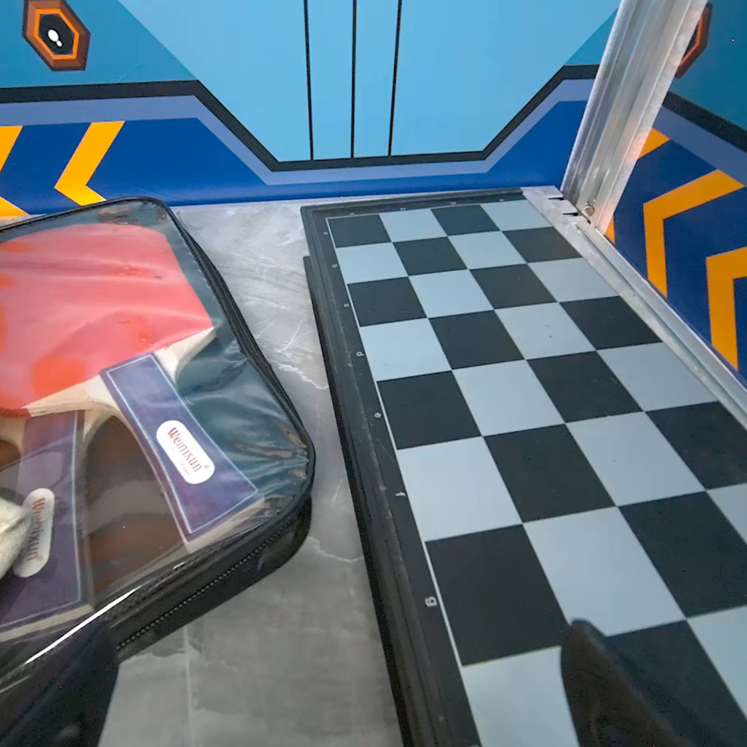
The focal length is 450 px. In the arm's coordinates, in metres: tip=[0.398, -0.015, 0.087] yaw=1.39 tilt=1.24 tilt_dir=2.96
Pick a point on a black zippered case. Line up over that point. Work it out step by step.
Black zippered case: at (162, 564)
Going straight down, the gripper lands at: (342, 727)
Offset right in the picture ≈ -0.066 m
Offset up in the picture ≈ 0.043 m
Picture right, in the arm's axes = (cos(yaw), sin(yaw)) = (cos(1.39), sin(1.39)) = (0.180, 0.984)
Picture up, in the arm's axes = (-sin(yaw), cos(yaw)) = (-0.984, 0.180)
Move = offset right × picture right + offset up × picture up = -0.066 × (0.180, 0.984) + 0.043 × (-0.984, 0.180) = (-0.054, -0.057) m
Goal = tip + move = (0.398, -0.015) + (-0.054, -0.057) = (0.344, -0.072) m
Distance to move = √((-0.054)² + (-0.057)²) = 0.079 m
Lined up already (within 0.02 m)? 0.079 ≥ 0.02, so no
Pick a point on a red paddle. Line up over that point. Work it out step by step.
Red paddle: at (69, 320)
Going straight down, the gripper lands at: (342, 727)
Offset right in the picture ≈ -0.152 m
Offset up in the picture ≈ 0.171 m
Picture right, in the arm's axes = (cos(yaw), sin(yaw)) = (cos(1.39), sin(1.39)) = (0.180, 0.984)
Picture up, in the arm's axes = (-sin(yaw), cos(yaw)) = (-0.984, 0.180)
Move = offset right × picture right + offset up × picture up = -0.152 × (0.180, 0.984) + 0.171 × (-0.984, 0.180) = (-0.196, -0.119) m
Goal = tip + move = (0.398, -0.015) + (-0.196, -0.119) = (0.202, -0.134) m
Distance to move = √((-0.196)² + (-0.119)²) = 0.229 m
Lined up already (within 0.02 m)? 0.229 ≥ 0.02, so no
